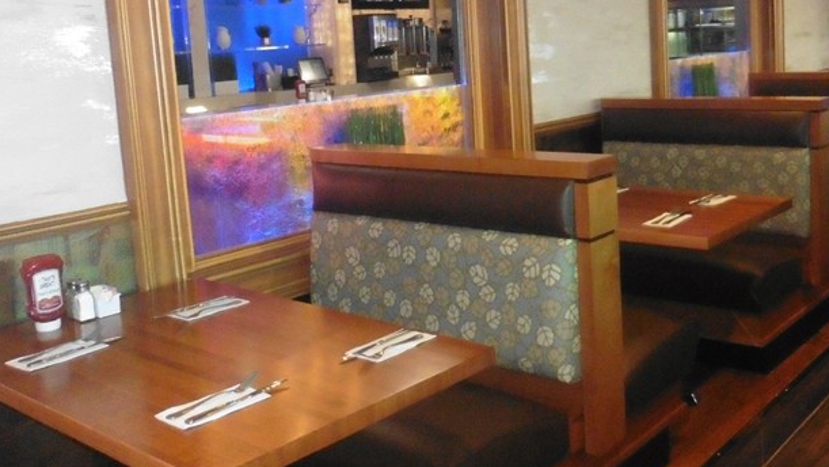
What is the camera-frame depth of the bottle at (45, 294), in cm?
222.0
